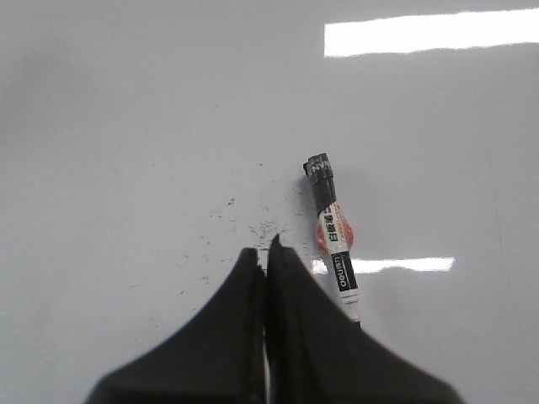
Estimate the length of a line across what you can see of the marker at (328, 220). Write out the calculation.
True span: about 11.9 cm
Opposite edges: (308, 159), (358, 307)
Span in pixels = sqrt((358 - 308)^2 + (307 - 159)^2) = 156 px
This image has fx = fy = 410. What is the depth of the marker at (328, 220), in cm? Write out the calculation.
Depth = focal length * true span / span in pixels = 410 * 11.9 / 156 = 31.3 cm
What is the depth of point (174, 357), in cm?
6.1
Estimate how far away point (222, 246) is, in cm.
34.3
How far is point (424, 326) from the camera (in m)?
0.320
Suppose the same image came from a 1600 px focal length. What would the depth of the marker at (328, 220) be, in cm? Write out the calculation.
Depth = focal length * true span / span in pixels = 1600 * 11.9 / 156 = 122.1 cm
